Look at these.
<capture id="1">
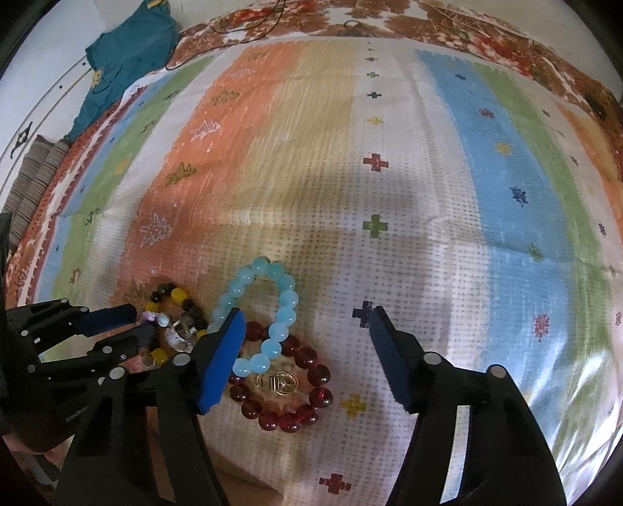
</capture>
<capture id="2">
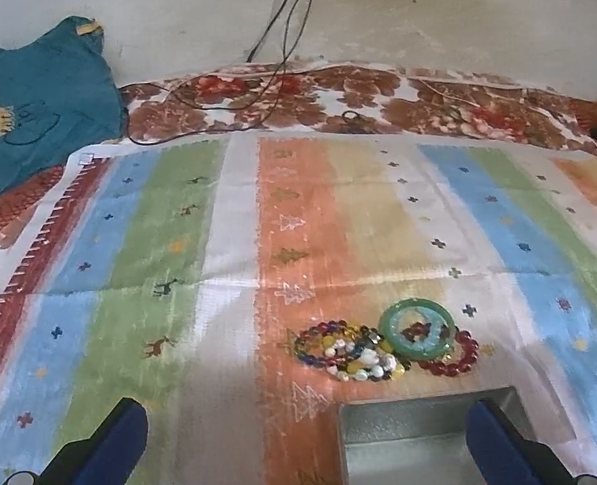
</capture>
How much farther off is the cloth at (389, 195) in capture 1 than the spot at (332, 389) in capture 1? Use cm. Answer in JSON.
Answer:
{"result_cm": 4.0}
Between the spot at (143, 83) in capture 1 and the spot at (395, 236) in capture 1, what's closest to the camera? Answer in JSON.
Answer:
{"result": "spot at (395, 236) in capture 1"}
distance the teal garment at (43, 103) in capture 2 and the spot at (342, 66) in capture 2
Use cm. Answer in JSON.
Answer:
{"result_cm": 76.2}
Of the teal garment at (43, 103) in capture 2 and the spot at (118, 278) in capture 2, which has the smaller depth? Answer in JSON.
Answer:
{"result": "spot at (118, 278) in capture 2"}
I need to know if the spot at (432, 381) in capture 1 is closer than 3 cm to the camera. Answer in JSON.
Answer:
{"result": false}
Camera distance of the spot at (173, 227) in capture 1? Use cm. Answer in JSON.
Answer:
{"result_cm": 18.7}
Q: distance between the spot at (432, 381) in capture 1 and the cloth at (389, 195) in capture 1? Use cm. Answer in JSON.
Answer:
{"result_cm": 13.2}
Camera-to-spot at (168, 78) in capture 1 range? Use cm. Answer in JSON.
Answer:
{"result_cm": 36.0}
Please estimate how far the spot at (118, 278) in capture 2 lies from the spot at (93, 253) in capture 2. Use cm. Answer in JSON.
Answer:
{"result_cm": 8.1}
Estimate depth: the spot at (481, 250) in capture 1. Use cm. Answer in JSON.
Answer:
{"result_cm": 13.8}
